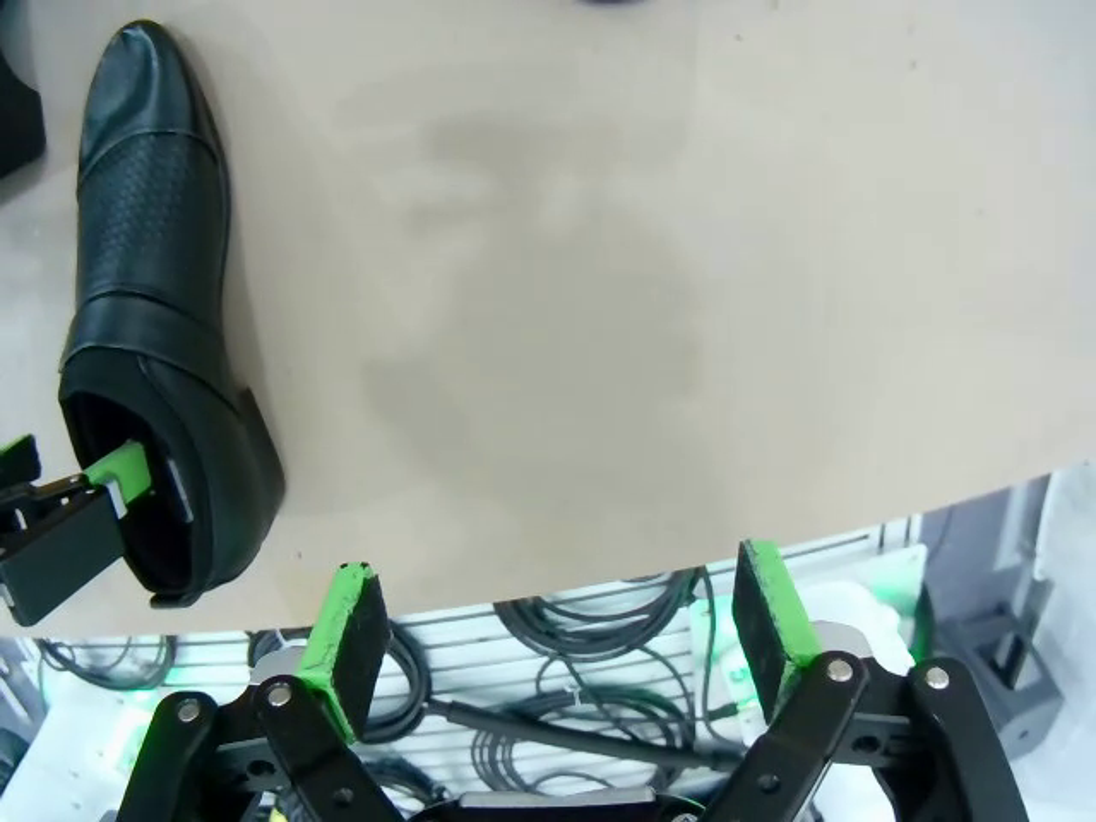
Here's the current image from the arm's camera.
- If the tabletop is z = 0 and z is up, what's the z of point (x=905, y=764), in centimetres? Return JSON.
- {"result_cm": 23.1}
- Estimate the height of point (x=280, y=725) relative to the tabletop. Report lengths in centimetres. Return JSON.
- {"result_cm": 22.3}
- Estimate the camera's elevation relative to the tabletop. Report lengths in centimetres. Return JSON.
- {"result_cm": 28.3}
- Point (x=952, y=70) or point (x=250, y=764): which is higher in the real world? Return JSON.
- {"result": "point (x=250, y=764)"}
